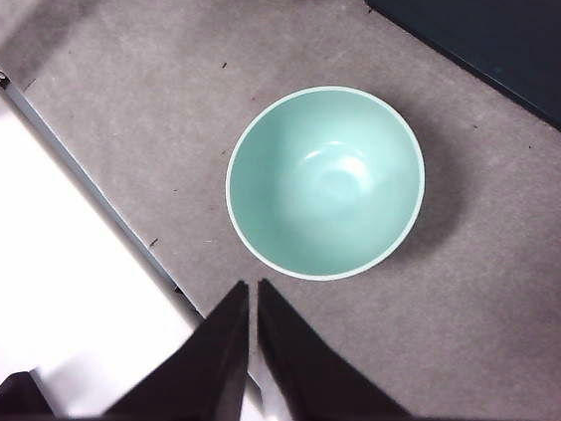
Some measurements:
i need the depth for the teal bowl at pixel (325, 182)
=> 0.321 m
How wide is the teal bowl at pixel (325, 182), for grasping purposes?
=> 0.118 m
